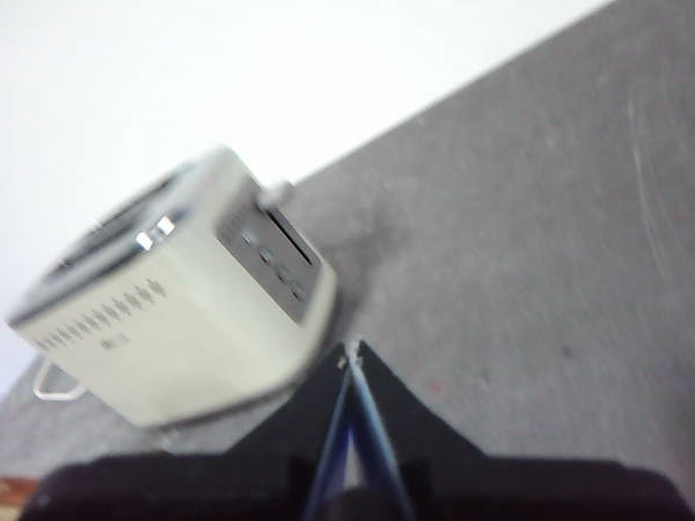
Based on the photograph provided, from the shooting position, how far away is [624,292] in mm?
319

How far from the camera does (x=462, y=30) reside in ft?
2.307

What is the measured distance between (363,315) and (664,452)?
0.269 meters

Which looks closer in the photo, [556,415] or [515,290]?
[556,415]

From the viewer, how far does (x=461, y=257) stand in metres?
0.448

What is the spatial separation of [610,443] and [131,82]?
0.817 metres

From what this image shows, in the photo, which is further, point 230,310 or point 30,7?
point 30,7

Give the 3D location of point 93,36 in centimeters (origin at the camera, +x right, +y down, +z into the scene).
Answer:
(-37.9, -33.6, 77.7)

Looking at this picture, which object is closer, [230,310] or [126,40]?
[230,310]

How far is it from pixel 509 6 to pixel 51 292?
2.068 feet

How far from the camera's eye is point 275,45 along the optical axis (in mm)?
751

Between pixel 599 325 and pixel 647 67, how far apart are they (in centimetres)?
32.1

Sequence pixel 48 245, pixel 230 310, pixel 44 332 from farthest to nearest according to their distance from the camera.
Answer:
pixel 48 245
pixel 44 332
pixel 230 310

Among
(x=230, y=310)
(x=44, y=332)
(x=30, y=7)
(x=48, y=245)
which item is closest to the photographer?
(x=230, y=310)

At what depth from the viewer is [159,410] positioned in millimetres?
484

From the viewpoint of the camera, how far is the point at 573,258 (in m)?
0.366

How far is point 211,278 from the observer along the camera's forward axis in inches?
15.04

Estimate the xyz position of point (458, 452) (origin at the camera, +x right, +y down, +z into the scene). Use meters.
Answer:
(0.017, 0.030, 0.081)

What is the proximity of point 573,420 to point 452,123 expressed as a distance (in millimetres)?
483

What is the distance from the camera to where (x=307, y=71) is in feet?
2.523

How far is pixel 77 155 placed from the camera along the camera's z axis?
0.909 m

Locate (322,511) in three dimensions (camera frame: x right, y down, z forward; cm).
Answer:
(-0.4, 4.1, 8.5)

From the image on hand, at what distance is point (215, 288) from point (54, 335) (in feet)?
0.533
